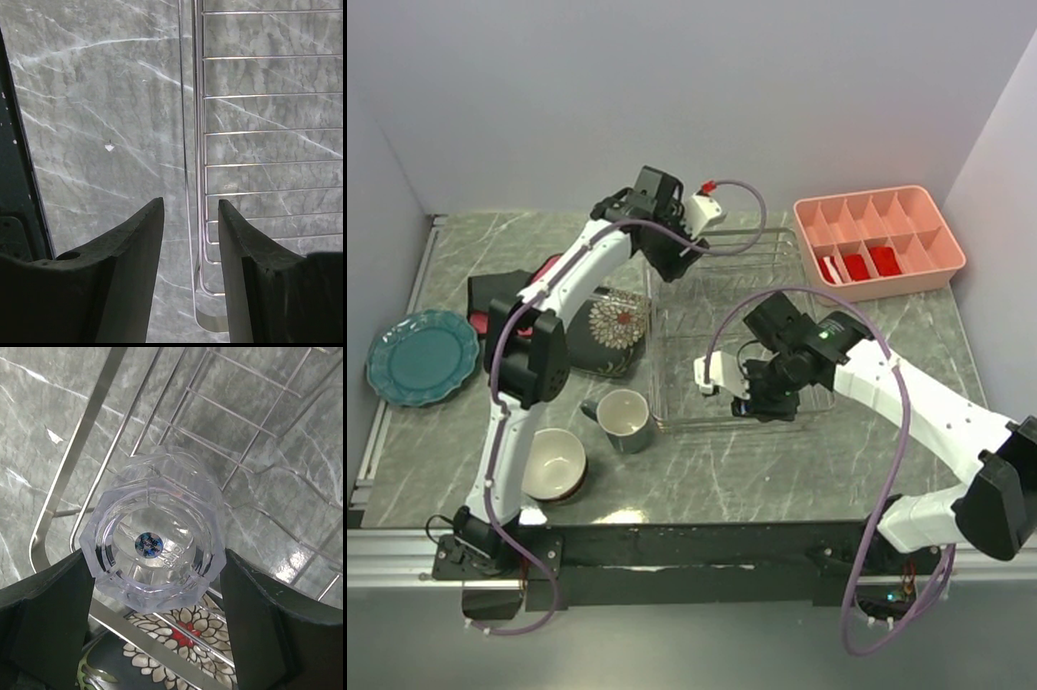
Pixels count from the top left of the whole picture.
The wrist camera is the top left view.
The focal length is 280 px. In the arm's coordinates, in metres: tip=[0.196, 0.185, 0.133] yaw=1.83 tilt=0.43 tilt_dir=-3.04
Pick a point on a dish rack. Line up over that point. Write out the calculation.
Dish rack: pixel (196, 107)
Where the gripper would land: (185, 131)
Offset right in the image ≈ 0.011 m
Offset up in the image ≈ 0.021 m
Image right, in the arm's axes = (cos(yaw), sin(yaw)) = (cos(1.83), sin(1.83)) = (-0.256, 0.967)
Image up, in the arm's axes = (-sin(yaw), cos(yaw)) = (-0.967, -0.256)
Move = offset right · image right + offset up · image up = 0.011 · (-0.256, 0.967) + 0.021 · (-0.967, -0.256) = (-0.023, 0.005) m
Target = tip + move = (0.196, 0.185) + (-0.023, 0.005) = (0.173, 0.190) m
Distance to move = √((-0.023)² + 0.005²) = 0.024 m
Lined up before the move (within 0.02 m)? 0.024 ≥ 0.02, so no
